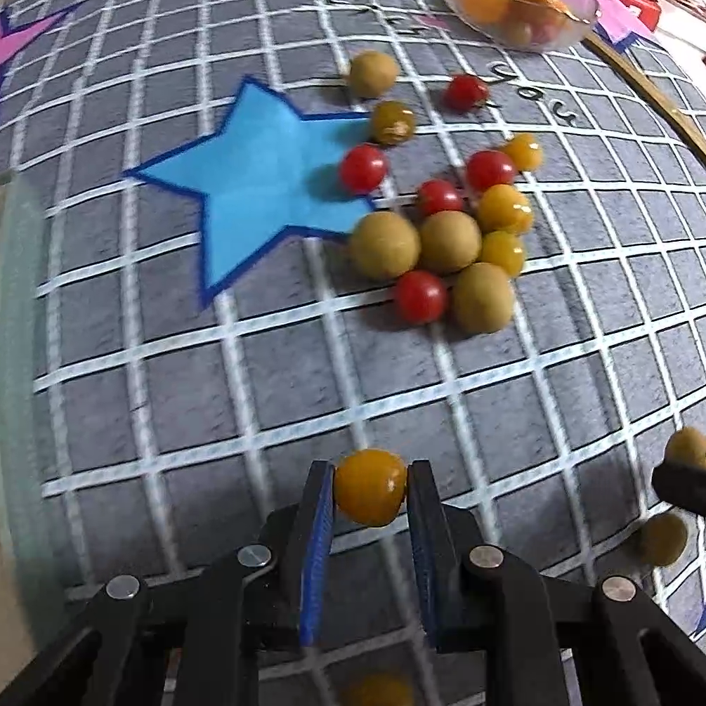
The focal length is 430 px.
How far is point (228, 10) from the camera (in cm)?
21.0
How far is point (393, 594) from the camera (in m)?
0.14
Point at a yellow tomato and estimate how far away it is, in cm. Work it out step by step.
Pixel: (369, 496)
Endpoints: (370, 448), (370, 527)
Apparent span = 527 - 448 = 79 px
Actual span: about 2.2 cm
Distance = focal length * actual span / apparent span = 430 * 2.2 / 79 = 12.0 cm
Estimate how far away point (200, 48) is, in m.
0.20
